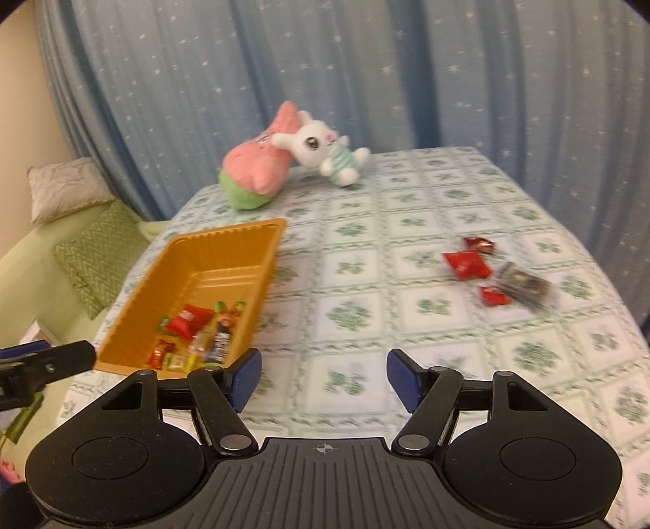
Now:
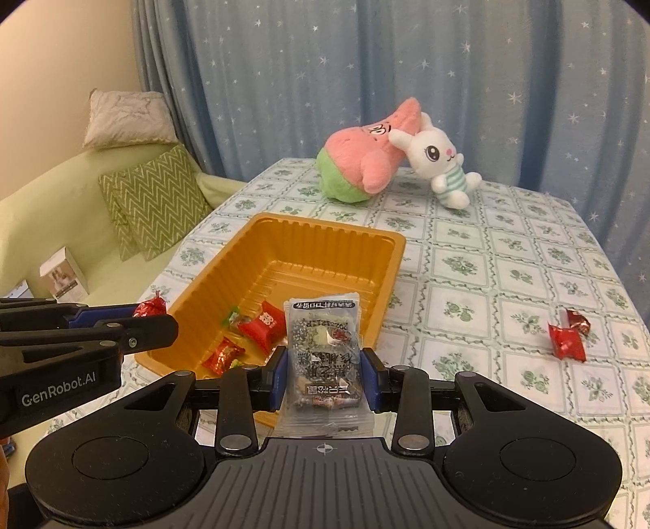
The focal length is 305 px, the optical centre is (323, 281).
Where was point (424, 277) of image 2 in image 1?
[316, 249]
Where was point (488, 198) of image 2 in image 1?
[384, 167]
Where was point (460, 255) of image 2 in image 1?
[352, 222]
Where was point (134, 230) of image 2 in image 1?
[94, 289]
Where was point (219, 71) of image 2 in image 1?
[135, 124]
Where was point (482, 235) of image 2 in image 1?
[374, 199]
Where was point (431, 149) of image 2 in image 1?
[310, 140]
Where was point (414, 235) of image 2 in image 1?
[309, 218]
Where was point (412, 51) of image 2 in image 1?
[290, 58]
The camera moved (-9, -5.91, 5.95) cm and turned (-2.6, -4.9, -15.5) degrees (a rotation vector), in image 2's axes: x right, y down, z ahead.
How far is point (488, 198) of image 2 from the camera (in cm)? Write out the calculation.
Same point in image 1: (384, 167)
Lens distortion: too large to triangulate
Depth ≈ 56.6 cm
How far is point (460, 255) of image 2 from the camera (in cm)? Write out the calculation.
Same point in image 1: (352, 222)
Lens distortion: too large to triangulate
Depth ≈ 42.4 cm
